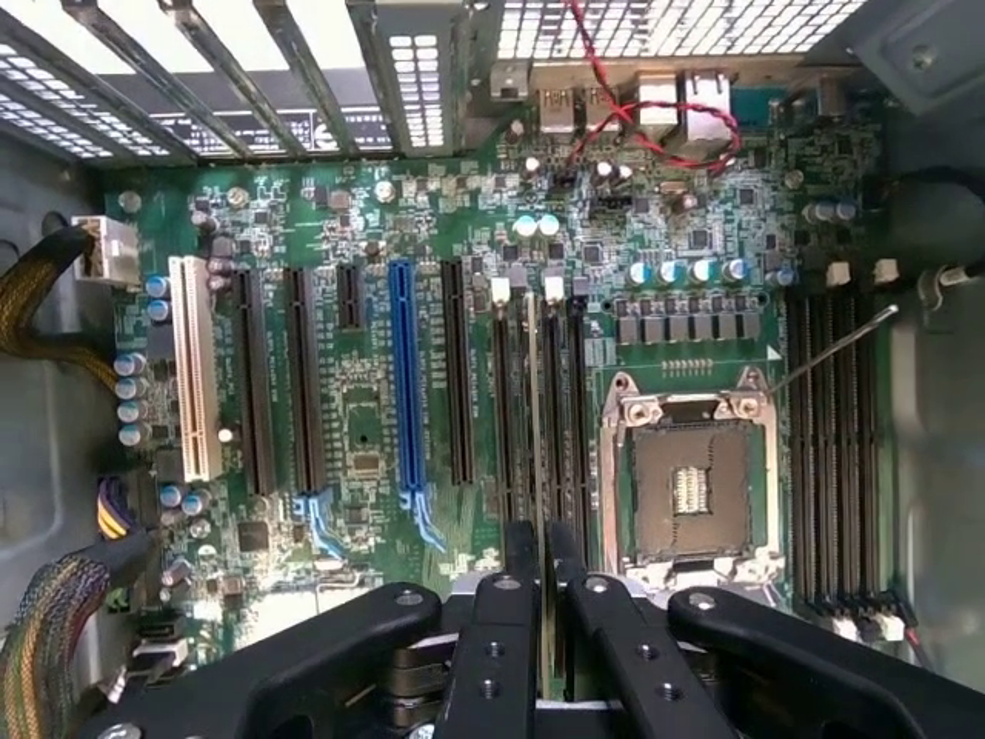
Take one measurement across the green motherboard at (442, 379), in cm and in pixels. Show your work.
Physical size ≈ 26.8 cm
Edge pixels: (145, 413), (787, 340)
Apparent size = √((787 − 145)² + (413 − 340)²) = 646 px
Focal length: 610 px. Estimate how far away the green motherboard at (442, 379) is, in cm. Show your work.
Depth = focal length × physical size ÷ apparent size = 610 × 26.8 ÷ 646 = 25.3 cm
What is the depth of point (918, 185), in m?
0.240
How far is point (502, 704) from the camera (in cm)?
7.4
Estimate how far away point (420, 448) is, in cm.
24.5
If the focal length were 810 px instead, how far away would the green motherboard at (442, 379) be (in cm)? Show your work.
Depth = focal length × physical size ÷ apparent size = 810 × 26.8 ÷ 646 = 33.6 cm
